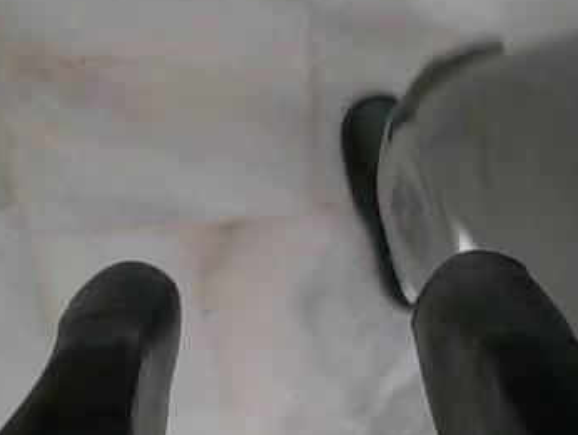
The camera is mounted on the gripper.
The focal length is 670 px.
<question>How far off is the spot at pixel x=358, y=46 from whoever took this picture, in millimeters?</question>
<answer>551mm</answer>
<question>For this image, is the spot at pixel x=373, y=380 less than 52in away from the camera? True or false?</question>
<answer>true</answer>
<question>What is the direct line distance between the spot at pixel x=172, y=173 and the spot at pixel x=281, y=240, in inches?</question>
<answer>4.3in</answer>
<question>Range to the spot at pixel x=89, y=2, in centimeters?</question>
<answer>53.3cm</answer>
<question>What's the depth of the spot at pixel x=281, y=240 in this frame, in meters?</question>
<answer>0.581m</answer>
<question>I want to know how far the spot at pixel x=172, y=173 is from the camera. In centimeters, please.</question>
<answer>56.3cm</answer>
